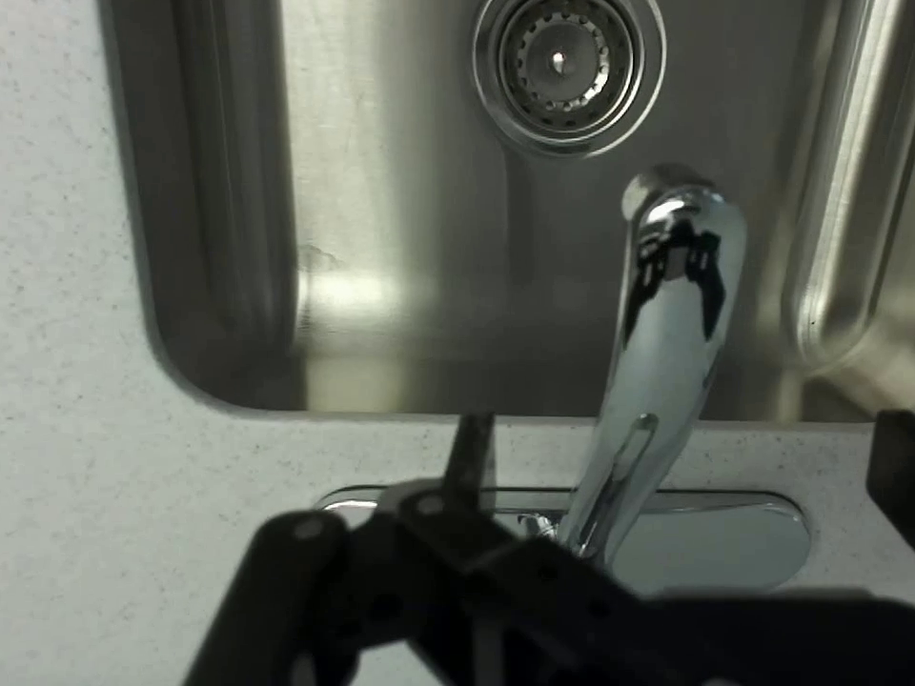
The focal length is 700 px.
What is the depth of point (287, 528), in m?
0.106
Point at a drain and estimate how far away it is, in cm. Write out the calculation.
Location: (568, 53)
Edges: (476, 77), (660, 77)
Size in pixels = 660 - 476 = 184 px
Real size ≈ 11.3 cm
Depth = focal length × real size / size in pixels = 700 × 11.3 / 184 = 43.0 cm
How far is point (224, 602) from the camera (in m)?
0.094
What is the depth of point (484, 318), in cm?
46.2
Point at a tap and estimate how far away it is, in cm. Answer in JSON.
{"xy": [687, 232], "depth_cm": 14.8}
